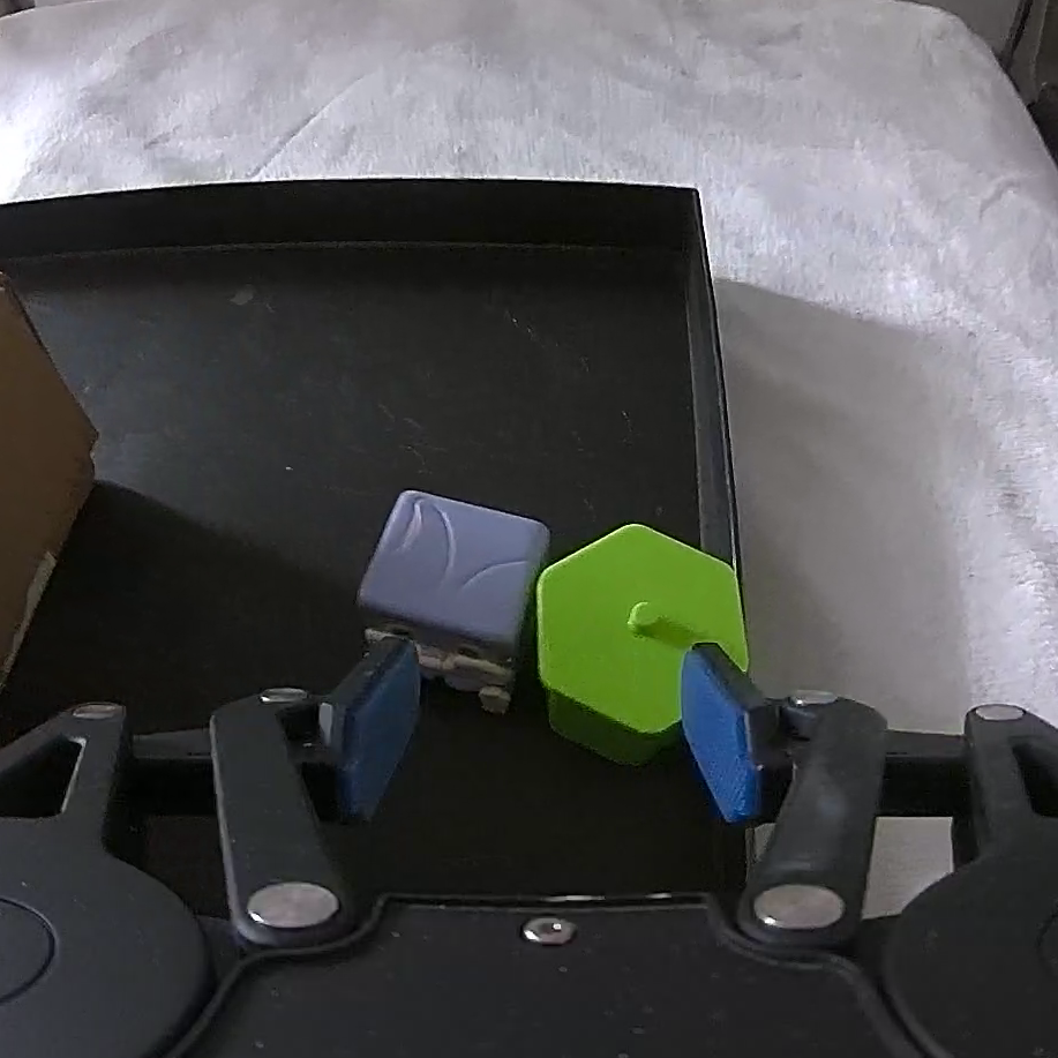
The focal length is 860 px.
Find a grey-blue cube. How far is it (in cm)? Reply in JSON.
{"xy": [450, 578], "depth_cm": 23.2}
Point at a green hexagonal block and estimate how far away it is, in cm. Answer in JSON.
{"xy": [623, 609], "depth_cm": 22.2}
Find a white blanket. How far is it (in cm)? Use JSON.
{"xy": [962, 485], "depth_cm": 29.4}
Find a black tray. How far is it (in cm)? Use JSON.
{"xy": [277, 360], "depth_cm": 33.6}
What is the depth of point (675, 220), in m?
0.35
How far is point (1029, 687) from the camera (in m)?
0.24
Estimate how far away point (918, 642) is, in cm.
25.5
